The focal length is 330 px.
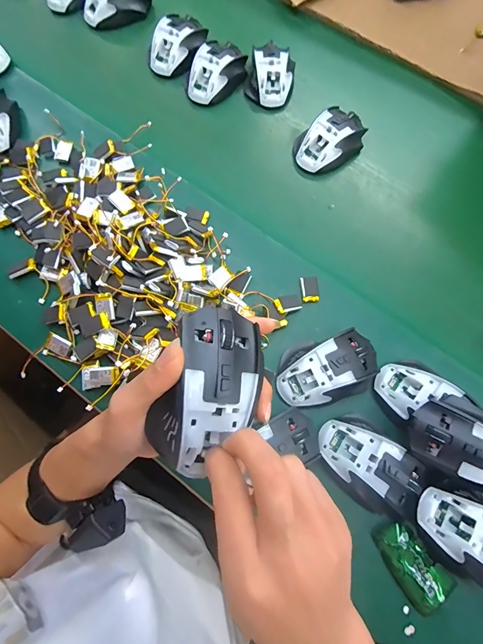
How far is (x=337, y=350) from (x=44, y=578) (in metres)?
0.379

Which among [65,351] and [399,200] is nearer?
[65,351]

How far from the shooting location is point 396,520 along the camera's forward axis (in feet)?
1.106

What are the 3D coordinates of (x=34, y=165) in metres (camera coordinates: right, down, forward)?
(-0.289, -0.218, 0.453)

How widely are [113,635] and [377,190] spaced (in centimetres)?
57.8

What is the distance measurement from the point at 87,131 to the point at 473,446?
1.993 ft

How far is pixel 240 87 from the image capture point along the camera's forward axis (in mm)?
515

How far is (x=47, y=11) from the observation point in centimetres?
58.2

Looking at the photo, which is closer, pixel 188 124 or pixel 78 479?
pixel 78 479

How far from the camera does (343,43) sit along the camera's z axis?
54.8 cm

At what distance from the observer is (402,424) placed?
349 millimetres

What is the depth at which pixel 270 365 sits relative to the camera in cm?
38.4

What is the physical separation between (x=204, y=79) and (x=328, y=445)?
54.8 centimetres

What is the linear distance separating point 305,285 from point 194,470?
26.1cm

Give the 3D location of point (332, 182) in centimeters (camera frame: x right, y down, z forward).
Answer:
(13.2, -20.3, 47.2)

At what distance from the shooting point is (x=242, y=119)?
504 millimetres

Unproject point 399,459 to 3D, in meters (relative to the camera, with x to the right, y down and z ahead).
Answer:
(0.160, 0.139, 0.330)

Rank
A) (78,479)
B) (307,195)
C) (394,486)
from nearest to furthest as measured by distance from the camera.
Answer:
(78,479) < (394,486) < (307,195)

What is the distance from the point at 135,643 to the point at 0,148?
1.976ft

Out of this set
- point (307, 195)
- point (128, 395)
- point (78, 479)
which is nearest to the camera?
point (128, 395)

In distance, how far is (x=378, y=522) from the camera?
0.340 meters

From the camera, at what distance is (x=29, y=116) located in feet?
1.631

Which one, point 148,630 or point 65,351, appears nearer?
point 148,630
